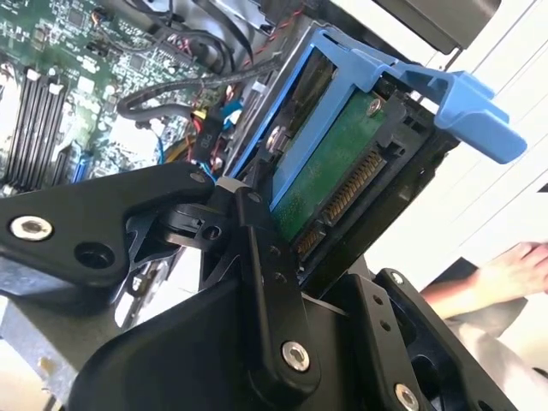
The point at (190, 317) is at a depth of 71 mm.
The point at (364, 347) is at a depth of 83 mm.
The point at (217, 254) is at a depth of 112 mm.
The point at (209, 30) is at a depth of 309 mm.
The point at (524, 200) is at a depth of 415 mm.
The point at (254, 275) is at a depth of 81 mm.
